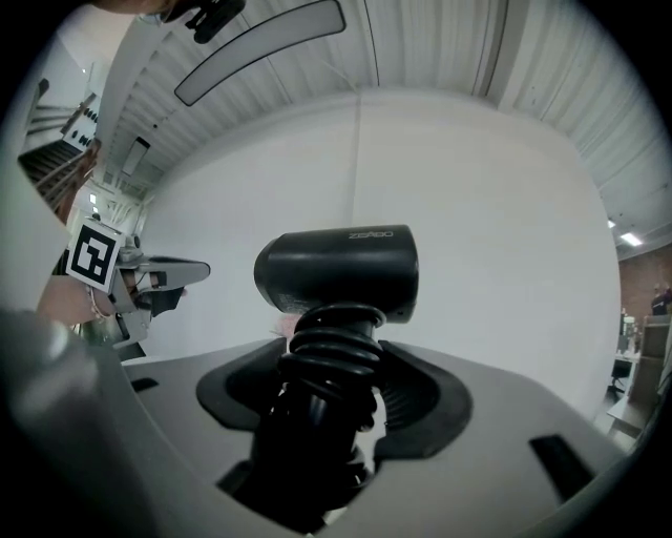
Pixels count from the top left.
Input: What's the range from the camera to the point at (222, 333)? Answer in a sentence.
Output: That's 676 millimeters.
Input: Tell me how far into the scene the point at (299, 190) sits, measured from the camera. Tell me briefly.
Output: Estimated at 723 millimeters.
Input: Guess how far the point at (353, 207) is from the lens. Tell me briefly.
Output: Depth: 627 millimeters.
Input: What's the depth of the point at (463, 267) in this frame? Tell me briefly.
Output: Estimated at 474 millimeters.
